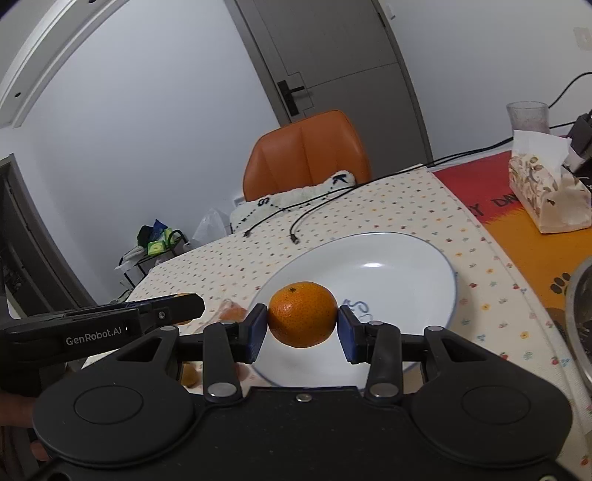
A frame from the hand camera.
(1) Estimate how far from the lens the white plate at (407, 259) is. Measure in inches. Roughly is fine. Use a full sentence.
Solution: From the lens, the white plate at (407, 259) is about 11 inches away.
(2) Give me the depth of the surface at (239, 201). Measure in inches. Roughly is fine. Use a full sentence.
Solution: In camera coordinates, the surface at (239, 201) has a depth of 72 inches.
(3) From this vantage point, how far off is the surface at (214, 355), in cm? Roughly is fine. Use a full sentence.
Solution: The z-distance from the camera to the surface at (214, 355) is 7 centimeters.
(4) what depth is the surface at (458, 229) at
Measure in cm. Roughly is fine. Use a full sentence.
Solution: The surface at (458, 229) sits 32 centimeters from the camera.
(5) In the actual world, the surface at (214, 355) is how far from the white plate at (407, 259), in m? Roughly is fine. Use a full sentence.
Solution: The distance separating the surface at (214, 355) and the white plate at (407, 259) is roughly 0.25 meters.
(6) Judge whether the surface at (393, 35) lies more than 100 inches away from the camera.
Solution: No
